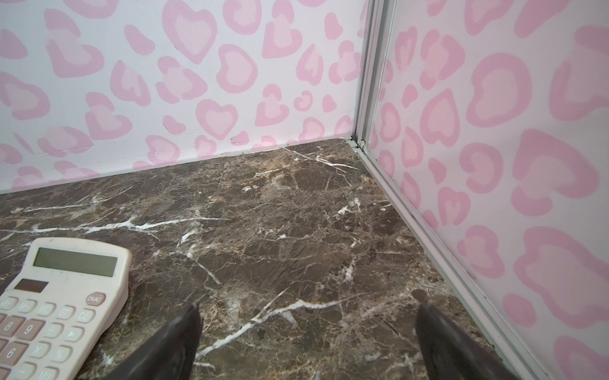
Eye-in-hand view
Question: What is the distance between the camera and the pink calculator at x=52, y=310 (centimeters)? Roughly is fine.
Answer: 21 centimeters

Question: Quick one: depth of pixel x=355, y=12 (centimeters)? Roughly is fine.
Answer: 37 centimeters

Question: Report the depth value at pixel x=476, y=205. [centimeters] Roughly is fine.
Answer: 28 centimeters

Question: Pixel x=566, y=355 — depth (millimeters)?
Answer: 216 millimeters

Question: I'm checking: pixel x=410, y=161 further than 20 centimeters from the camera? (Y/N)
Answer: Y

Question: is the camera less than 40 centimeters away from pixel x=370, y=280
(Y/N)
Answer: Y

